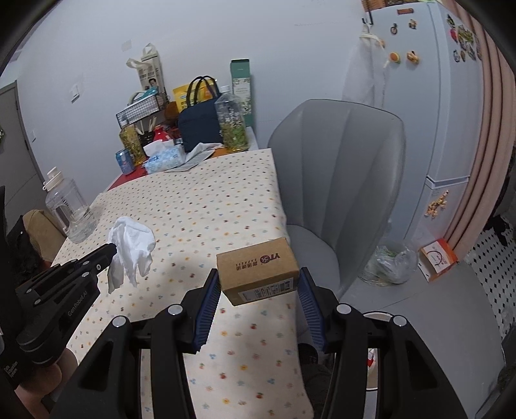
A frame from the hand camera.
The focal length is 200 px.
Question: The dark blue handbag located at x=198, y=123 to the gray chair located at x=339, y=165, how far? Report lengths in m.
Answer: 0.507

